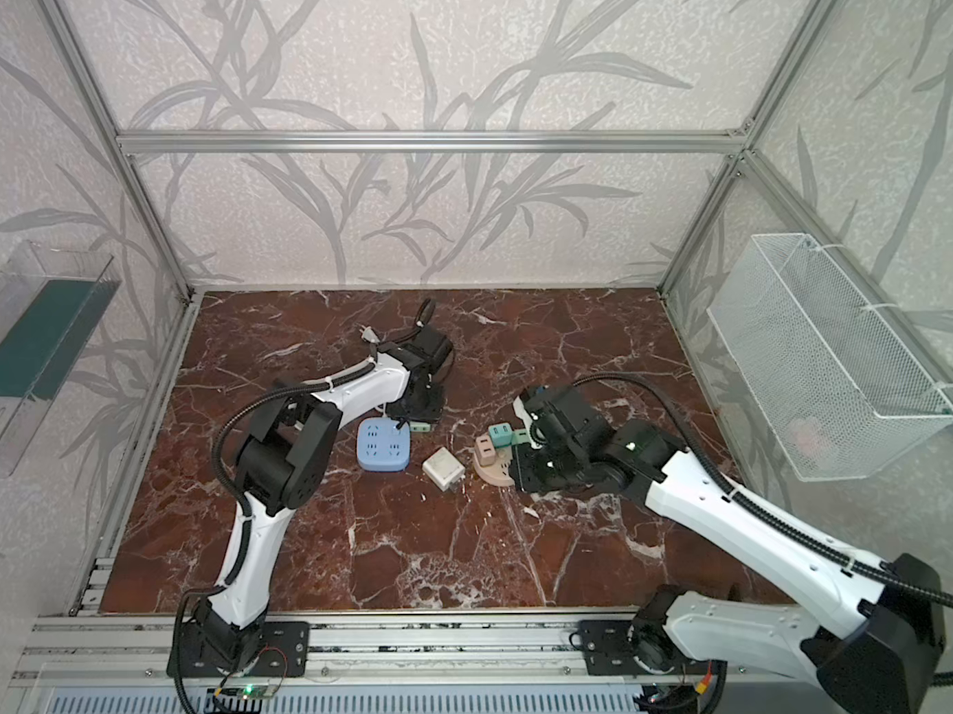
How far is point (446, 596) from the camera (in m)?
0.806
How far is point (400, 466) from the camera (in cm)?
93.6
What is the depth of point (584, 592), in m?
0.807
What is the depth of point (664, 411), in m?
1.023
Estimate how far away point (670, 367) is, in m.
1.101
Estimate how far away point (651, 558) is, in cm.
84.3
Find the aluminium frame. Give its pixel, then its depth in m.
(295, 651), 0.747 m
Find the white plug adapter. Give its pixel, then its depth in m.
(442, 466), 0.915 m
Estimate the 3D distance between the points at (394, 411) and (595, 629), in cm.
46.0
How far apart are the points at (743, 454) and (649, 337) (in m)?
0.296
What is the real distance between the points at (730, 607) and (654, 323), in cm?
71.7
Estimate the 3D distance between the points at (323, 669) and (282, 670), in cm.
5.9
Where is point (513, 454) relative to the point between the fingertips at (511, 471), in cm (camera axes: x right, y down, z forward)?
-1.6, -5.0, -9.1
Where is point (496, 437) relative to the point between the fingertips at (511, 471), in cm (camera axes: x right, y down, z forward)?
-0.2, -2.9, 12.0
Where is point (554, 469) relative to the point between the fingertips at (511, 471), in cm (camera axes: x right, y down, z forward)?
2.6, -4.0, -13.6
